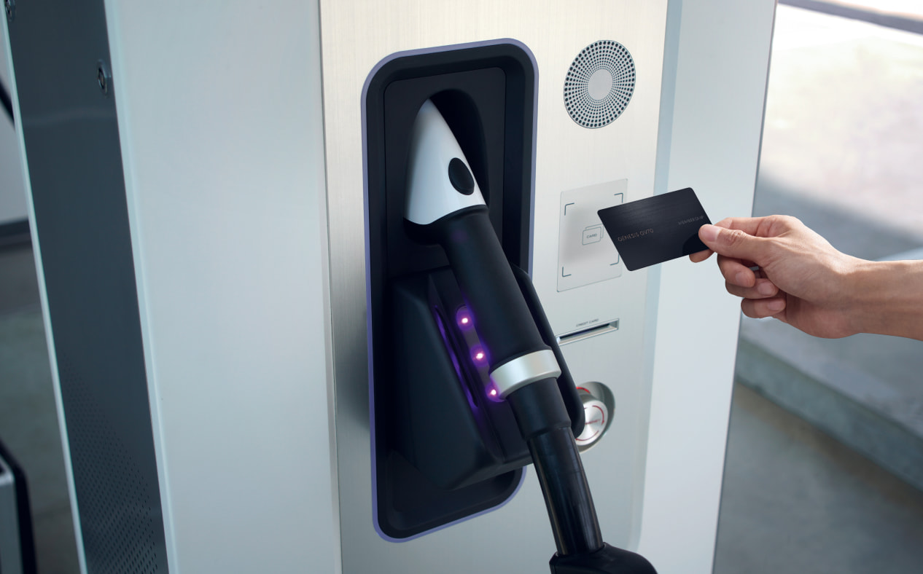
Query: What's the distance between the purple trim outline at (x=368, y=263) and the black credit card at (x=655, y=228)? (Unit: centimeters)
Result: Around 28.7 cm
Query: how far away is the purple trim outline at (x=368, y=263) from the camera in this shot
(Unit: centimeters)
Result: Around 107.6 cm
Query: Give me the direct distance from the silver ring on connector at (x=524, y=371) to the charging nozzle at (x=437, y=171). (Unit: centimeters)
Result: Around 18.7 cm
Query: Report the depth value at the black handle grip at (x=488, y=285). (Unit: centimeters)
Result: Around 102.5 cm
